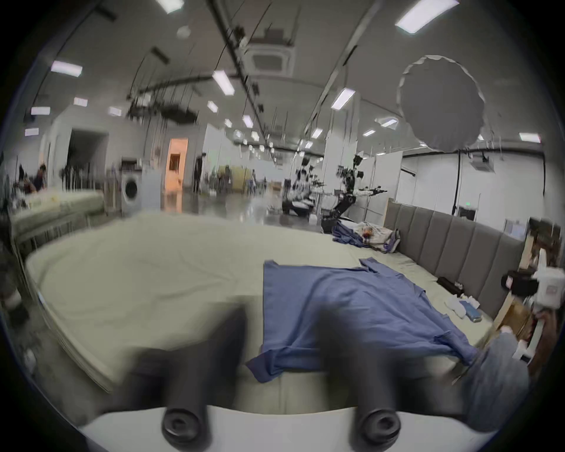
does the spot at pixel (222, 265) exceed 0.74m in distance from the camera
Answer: no
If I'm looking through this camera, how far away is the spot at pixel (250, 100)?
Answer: 4.82m.
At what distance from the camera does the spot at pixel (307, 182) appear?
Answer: The camera is 4.17m from the spot at pixel (307, 182).
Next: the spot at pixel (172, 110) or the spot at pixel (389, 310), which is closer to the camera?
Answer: The spot at pixel (389, 310) is closer to the camera.
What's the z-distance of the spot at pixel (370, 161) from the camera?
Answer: It's roughly 3.43m from the lens.
